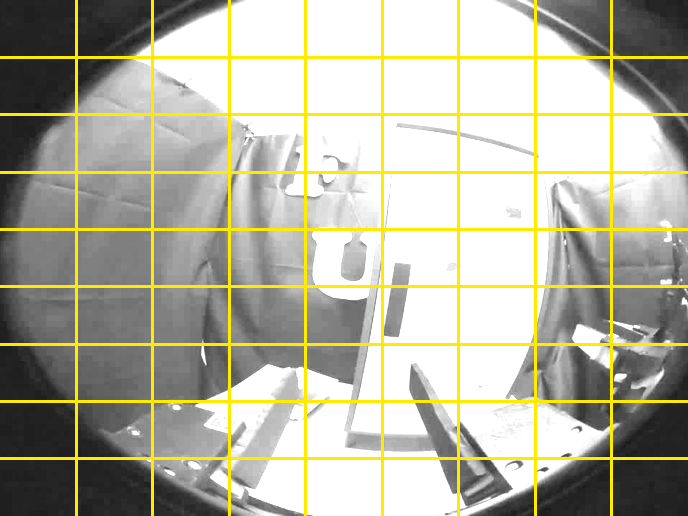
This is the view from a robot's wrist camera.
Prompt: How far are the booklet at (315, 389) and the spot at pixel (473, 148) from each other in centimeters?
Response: roughly 94.5 centimeters

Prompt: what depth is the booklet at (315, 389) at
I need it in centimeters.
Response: roughly 68.3 centimeters

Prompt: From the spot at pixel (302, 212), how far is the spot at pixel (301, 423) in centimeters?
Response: roughly 93.4 centimeters

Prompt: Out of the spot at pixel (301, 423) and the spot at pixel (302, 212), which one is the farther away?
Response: the spot at pixel (302, 212)

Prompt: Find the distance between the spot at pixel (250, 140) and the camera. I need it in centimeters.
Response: roughly 104.9 centimeters

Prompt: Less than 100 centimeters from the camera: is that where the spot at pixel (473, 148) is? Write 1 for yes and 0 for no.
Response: 1

